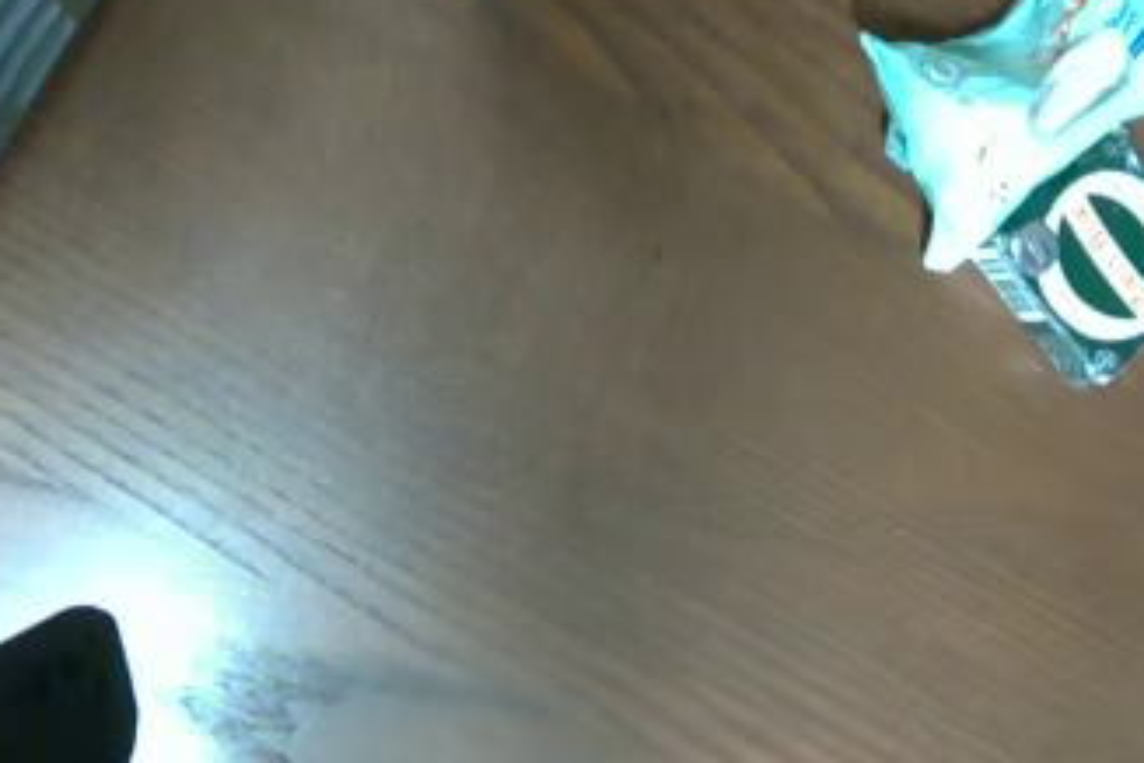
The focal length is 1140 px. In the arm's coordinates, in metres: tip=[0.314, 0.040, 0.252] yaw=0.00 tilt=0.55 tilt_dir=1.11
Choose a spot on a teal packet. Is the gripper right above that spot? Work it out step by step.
Teal packet: pixel (1005, 96)
Where the gripper would land: (439, 410)
Error right in the picture ≈ 0.167 m
Error up in the picture ≈ 0.099 m
Picture right, in the arm's axes = (cos(yaw), sin(yaw)) = (cos(0.00), sin(0.00)) = (1.000, 0.000)
Picture up, in the arm's axes = (-sin(yaw), cos(yaw)) = (0.000, 1.000)
Move = error right · picture right + error up · picture up = 0.167 · (1.000, 0.000) + 0.099 · (0.000, 1.000) = (0.167, 0.099) m
Goal = tip + move = (0.314, 0.040) + (0.167, 0.099) = (0.481, 0.139) m
Distance to move = √(0.167² + 0.099²) = 0.194 m
Lined up (within 0.02 m)? 0.194 ≥ 0.02, so no
